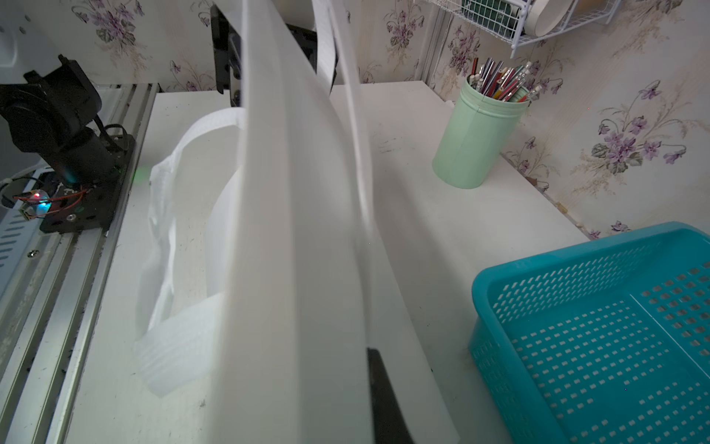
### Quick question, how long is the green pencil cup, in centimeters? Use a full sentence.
Along its longest axis, the green pencil cup measures 15.0 cm.

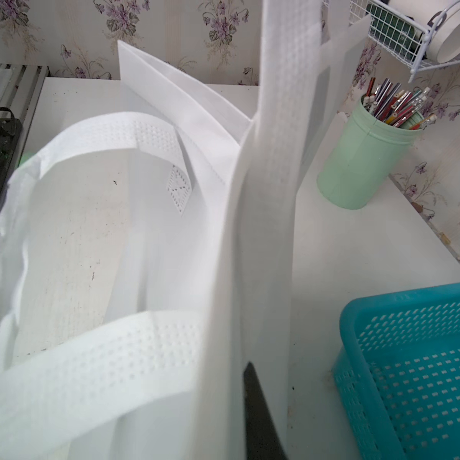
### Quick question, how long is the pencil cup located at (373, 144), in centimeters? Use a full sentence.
Along its longest axis, the pencil cup located at (373, 144) measures 14.8 cm.

